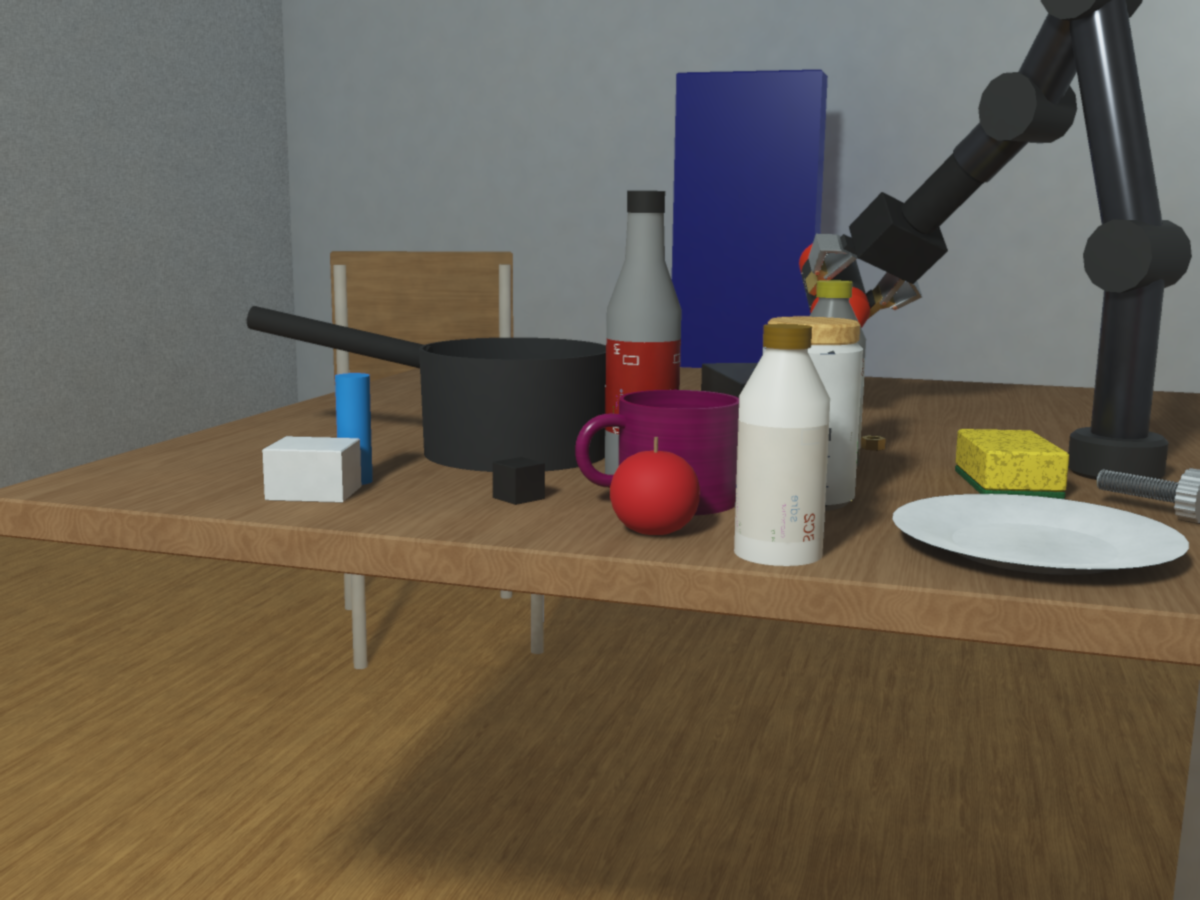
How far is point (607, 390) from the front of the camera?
0.950 metres

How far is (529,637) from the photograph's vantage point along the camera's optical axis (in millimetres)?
2662

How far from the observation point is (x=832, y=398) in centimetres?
84.7

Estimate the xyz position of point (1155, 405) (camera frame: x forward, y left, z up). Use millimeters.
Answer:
(1366, -644, 52)

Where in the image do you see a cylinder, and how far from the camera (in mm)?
(355, 416), 922 mm

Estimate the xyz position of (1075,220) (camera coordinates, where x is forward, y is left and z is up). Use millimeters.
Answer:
(2991, -1208, 583)

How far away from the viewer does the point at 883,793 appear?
1.968 m

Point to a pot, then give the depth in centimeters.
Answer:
(482,392), 97.1 centimeters

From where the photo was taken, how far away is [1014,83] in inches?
40.41

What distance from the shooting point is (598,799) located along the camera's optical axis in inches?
76.26

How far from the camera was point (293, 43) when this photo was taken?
4188 millimetres

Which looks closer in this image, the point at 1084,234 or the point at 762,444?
the point at 762,444

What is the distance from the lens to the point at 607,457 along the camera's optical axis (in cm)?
95.9

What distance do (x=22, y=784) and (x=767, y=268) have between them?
1970mm

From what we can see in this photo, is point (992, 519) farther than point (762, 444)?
Yes

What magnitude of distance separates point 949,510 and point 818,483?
149mm

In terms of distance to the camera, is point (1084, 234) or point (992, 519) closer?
point (992, 519)

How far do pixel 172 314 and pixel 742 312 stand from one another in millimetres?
2024

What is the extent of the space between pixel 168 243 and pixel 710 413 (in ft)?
11.322
